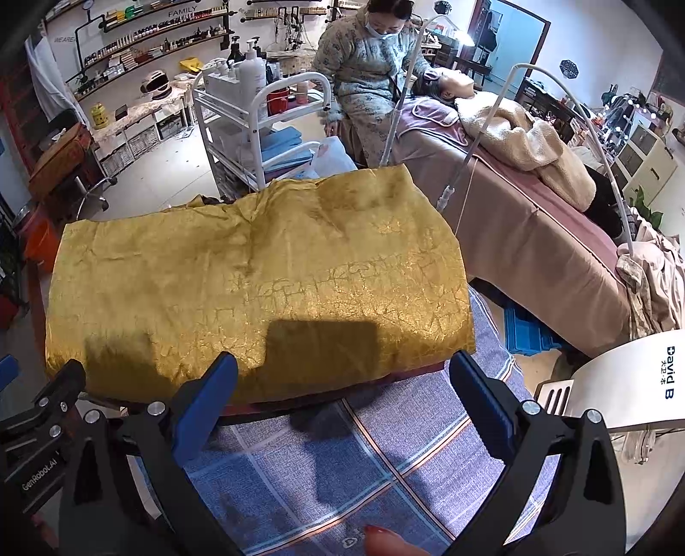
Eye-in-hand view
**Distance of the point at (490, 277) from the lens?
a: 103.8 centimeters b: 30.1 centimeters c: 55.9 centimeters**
a

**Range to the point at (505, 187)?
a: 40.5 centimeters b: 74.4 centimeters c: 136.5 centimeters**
b

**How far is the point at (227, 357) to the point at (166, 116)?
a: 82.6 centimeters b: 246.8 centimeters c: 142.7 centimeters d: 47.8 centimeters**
b

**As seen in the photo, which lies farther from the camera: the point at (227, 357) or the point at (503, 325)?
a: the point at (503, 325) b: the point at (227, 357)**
a

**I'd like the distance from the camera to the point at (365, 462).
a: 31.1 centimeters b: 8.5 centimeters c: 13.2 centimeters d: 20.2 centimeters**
a

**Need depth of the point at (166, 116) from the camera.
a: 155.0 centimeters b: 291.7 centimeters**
a

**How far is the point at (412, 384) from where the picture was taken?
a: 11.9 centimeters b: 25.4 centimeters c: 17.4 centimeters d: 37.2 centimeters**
d

